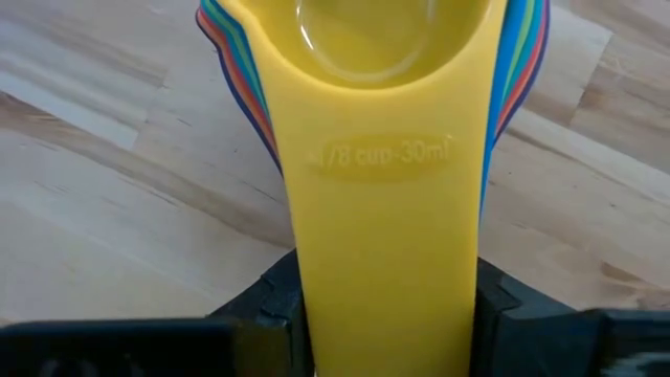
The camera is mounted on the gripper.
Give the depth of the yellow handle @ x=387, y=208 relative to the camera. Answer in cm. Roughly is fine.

6 centimeters

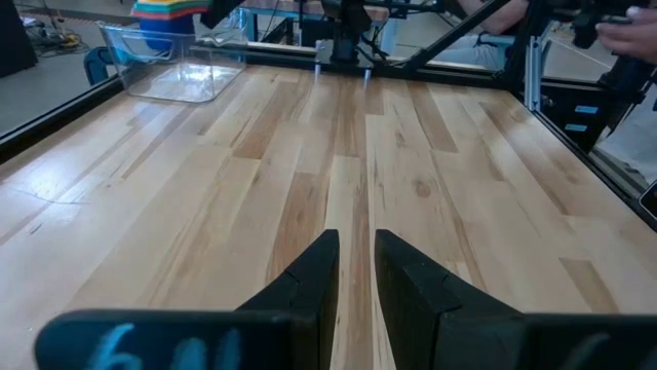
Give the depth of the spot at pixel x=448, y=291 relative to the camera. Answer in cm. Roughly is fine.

7 centimeters

